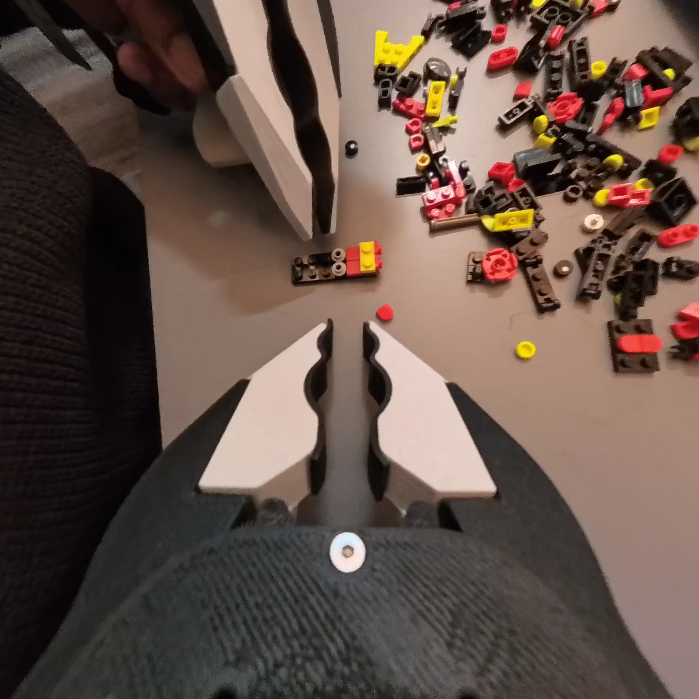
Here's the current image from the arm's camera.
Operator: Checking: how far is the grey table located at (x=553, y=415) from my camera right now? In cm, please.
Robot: Somewhere near 13.7 cm.
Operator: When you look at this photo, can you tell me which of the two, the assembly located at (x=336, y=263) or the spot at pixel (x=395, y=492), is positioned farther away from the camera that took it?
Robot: The assembly located at (x=336, y=263).
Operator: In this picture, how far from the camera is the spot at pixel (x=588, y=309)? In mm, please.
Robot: I'd say 142 mm.
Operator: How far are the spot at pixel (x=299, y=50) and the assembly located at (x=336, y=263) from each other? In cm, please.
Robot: Close to 9.1 cm.
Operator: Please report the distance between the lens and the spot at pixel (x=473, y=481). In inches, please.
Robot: It's about 2.6 in away.
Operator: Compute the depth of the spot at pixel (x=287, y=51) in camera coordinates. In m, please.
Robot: 0.130 m, roughly.
